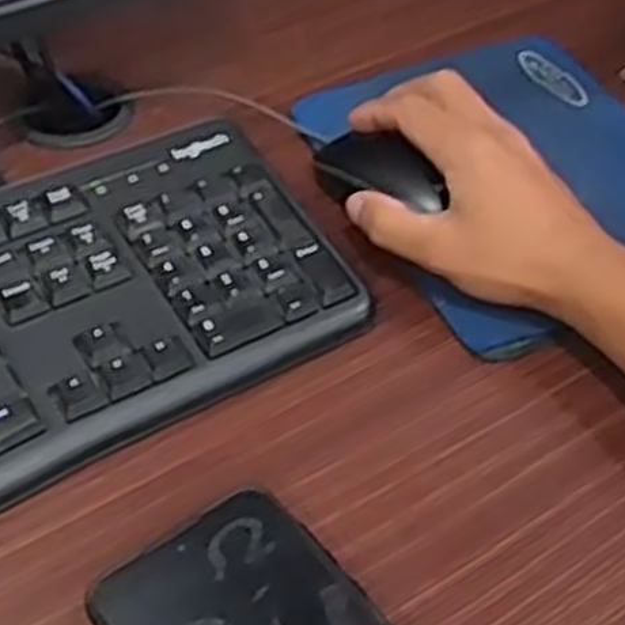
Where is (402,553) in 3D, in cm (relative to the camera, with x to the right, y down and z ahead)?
(3.6, 9.6, 42.0)

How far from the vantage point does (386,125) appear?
529 mm

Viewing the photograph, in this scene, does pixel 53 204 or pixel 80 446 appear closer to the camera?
pixel 80 446

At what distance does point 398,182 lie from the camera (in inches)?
21.15

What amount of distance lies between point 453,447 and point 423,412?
0.025 m

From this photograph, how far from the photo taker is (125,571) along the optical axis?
40.5cm

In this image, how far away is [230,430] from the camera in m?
0.461

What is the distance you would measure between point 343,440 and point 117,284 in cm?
12.3

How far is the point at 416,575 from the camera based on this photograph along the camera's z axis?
1.353ft

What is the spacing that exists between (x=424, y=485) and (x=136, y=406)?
125mm

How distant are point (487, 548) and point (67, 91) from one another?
1.193ft

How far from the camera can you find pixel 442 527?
42.8 cm

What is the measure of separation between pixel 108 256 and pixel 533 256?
0.626 feet

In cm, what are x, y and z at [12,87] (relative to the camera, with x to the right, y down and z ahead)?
(-16.5, -12.5, 64.2)

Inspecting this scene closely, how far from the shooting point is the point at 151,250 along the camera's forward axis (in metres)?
0.505

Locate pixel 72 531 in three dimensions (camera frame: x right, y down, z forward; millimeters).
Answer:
(-92, 86, 432)

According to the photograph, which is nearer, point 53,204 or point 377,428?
point 377,428

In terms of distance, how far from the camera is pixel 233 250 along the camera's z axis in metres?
0.506

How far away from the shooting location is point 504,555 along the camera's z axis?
0.417m

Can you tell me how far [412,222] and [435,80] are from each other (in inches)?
3.25
